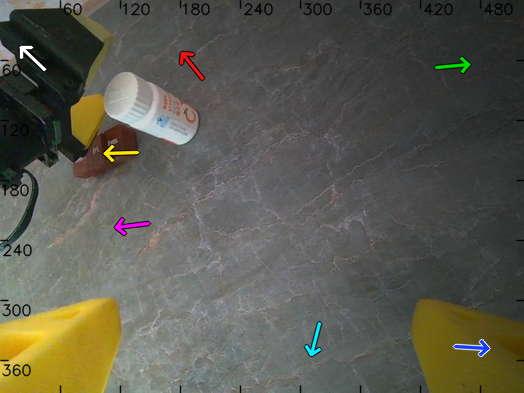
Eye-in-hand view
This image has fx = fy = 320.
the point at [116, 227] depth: 36.5 cm.
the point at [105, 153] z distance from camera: 35.7 cm.
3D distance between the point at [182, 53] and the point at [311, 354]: 33.1 cm.
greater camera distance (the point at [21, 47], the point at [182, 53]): The point at [182, 53].
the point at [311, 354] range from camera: 24.8 cm.
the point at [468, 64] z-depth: 22.9 cm.
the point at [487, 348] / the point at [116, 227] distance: 37.1 cm.
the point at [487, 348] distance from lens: 6.4 cm.
